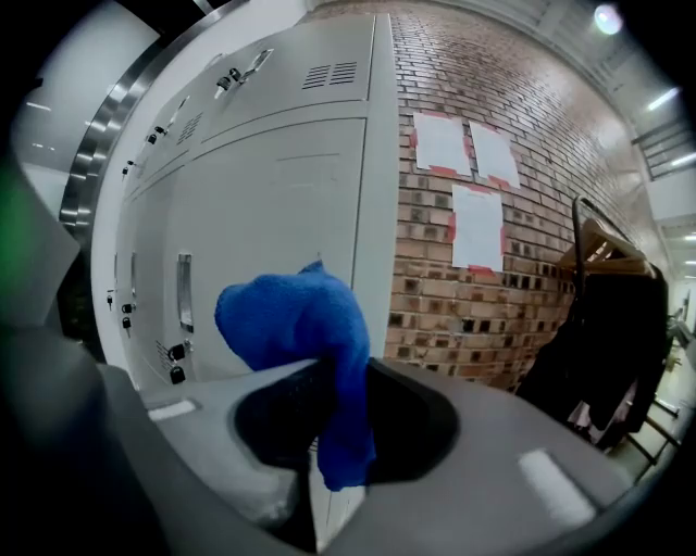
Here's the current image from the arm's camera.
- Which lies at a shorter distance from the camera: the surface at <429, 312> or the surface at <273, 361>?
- The surface at <273, 361>
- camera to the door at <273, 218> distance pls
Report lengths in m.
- Roughly 0.140 m
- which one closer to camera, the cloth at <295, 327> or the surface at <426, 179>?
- The cloth at <295, 327>
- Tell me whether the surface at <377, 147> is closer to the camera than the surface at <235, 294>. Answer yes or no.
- No
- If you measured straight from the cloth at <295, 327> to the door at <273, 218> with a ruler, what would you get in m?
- Roughly 0.103 m
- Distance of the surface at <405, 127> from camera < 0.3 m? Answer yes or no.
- No
